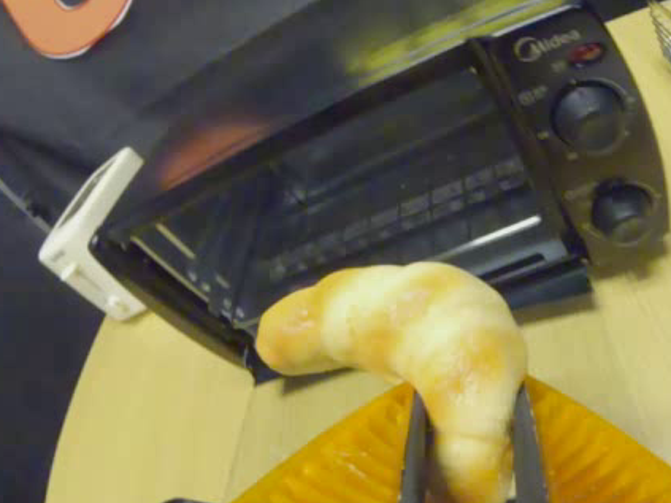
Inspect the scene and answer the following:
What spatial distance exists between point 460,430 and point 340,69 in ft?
0.780

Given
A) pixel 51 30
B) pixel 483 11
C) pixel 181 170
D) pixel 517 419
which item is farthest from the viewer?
pixel 51 30

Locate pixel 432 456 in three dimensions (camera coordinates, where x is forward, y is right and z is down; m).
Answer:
(0.120, 0.021, 0.060)

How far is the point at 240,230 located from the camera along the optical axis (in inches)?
17.09

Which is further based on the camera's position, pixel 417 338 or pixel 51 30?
pixel 51 30

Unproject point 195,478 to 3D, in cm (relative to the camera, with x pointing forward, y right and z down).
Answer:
(40.9, -14.0, 23.4)

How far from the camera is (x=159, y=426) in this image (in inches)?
19.32

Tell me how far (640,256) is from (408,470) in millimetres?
299

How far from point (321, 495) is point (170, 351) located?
1.740 feet

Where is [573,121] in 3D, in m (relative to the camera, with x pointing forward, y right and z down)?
(0.220, 0.114, -0.071)

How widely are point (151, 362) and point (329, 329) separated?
0.490 meters

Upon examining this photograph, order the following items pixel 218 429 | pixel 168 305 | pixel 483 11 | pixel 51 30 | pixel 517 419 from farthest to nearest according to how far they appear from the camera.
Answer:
pixel 51 30 > pixel 218 429 > pixel 168 305 > pixel 483 11 > pixel 517 419

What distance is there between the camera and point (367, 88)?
0.759 feet

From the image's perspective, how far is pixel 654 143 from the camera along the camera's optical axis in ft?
0.767

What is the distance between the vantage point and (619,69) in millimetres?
203

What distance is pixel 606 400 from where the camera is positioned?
264mm

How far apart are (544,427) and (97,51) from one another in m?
0.896

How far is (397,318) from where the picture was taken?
15.1 cm

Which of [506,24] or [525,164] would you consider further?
[525,164]

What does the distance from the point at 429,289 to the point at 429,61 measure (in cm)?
13.1

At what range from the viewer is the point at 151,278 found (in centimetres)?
34.8

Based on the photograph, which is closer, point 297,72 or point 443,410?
point 443,410

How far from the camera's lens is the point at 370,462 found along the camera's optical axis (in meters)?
0.105
